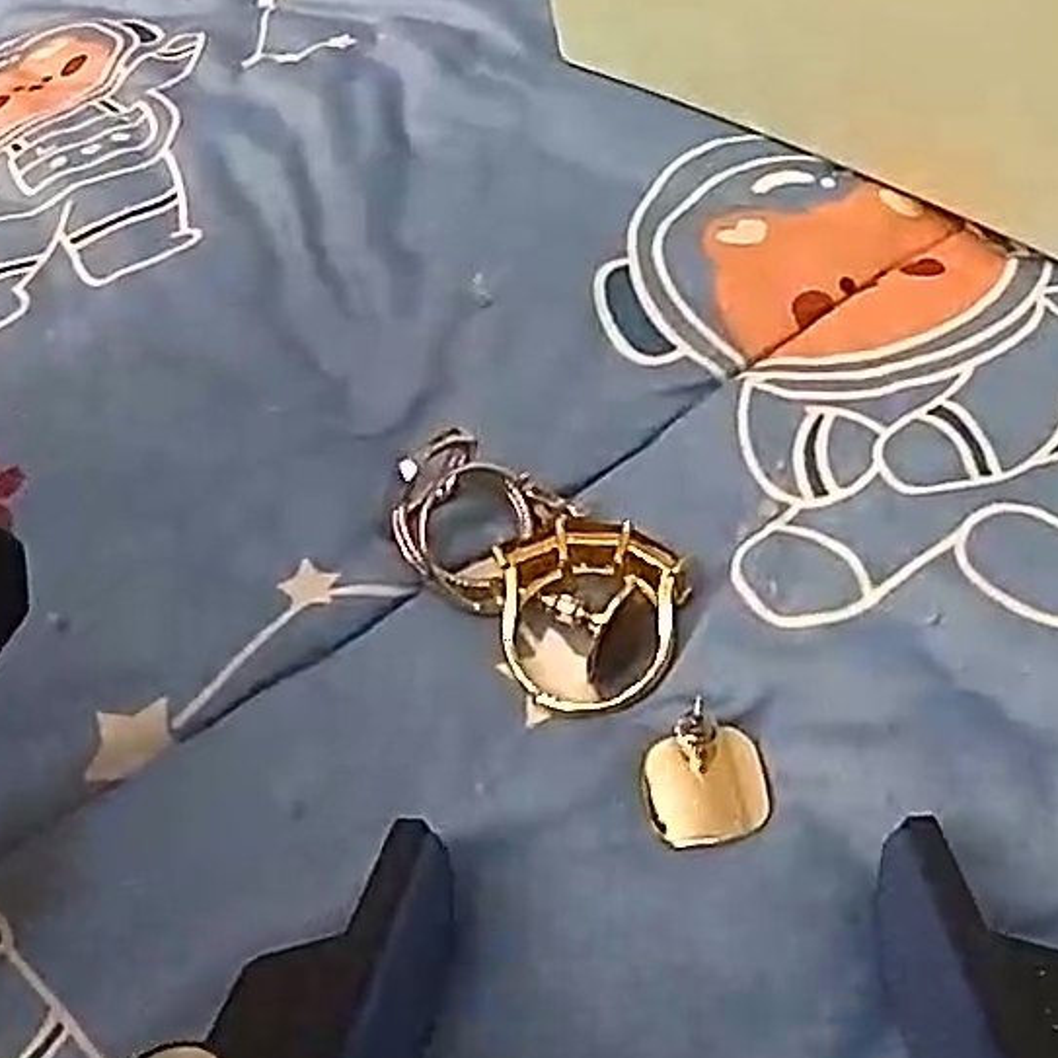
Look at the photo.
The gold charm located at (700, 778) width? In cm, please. ~1.4 cm
